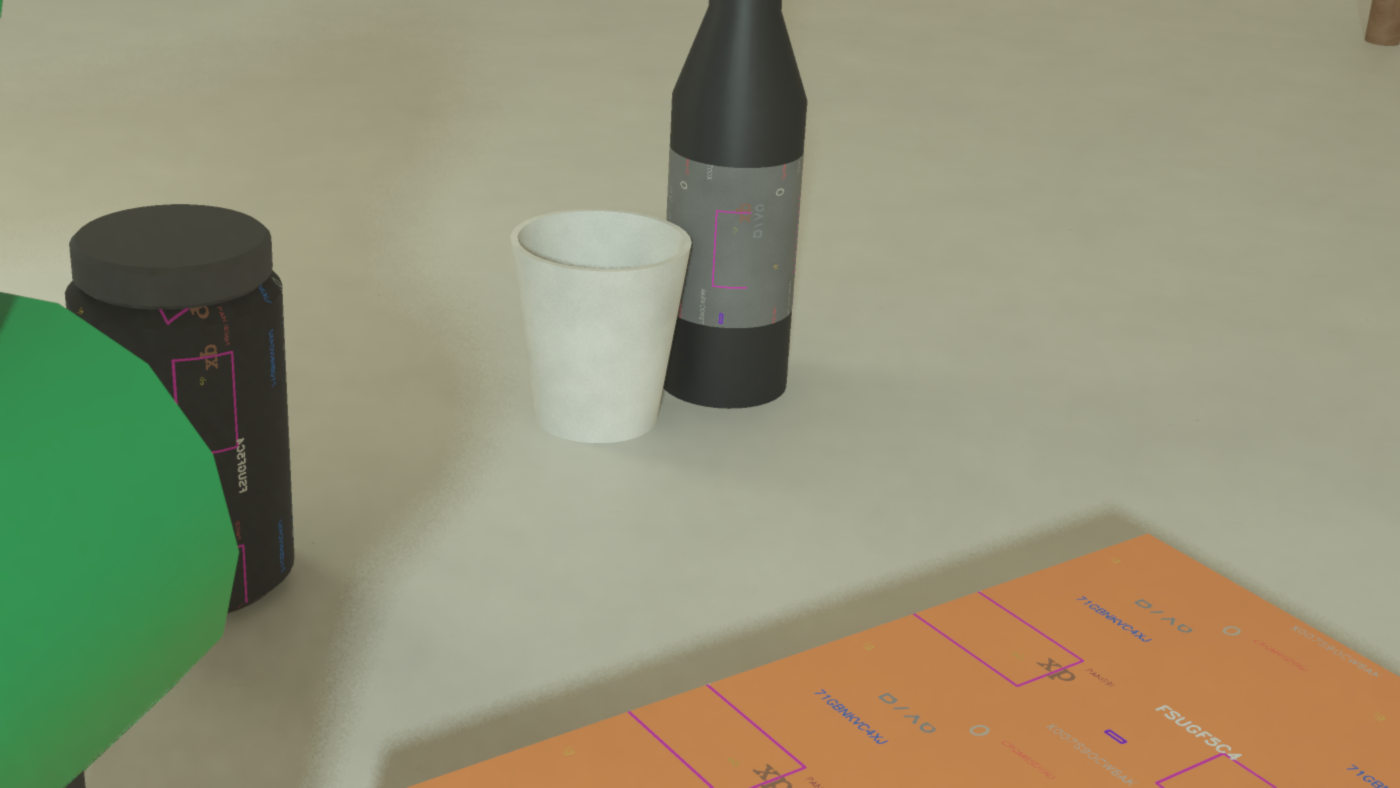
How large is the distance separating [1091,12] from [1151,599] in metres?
1.104

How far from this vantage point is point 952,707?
0.562 meters

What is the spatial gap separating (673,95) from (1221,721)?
396mm

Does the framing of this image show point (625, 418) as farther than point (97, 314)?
Yes

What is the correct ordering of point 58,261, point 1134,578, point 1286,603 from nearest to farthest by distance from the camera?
point 1134,578 → point 1286,603 → point 58,261

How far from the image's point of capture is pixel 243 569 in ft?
2.258

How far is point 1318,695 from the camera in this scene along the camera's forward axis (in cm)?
57.8

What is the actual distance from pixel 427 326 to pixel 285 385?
26.1 cm

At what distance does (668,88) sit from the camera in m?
1.360

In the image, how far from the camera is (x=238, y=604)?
692mm

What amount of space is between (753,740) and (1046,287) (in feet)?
1.799

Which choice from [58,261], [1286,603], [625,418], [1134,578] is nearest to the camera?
[1134,578]

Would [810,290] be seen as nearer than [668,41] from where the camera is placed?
Yes

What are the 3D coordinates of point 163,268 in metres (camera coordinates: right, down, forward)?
(-0.177, -0.041, 0.635)

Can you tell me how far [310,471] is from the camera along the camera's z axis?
31.59 inches

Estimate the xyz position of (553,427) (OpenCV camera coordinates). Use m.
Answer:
(-0.064, 0.015, 0.843)

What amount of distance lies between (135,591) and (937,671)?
31.3 cm

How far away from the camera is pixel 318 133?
4.020 ft

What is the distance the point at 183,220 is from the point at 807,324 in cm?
38.1

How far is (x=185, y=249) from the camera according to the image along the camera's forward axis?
0.651 m

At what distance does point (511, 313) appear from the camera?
96.9 cm

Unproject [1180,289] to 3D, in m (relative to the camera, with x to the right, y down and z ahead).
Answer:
(0.262, -0.057, 1.046)
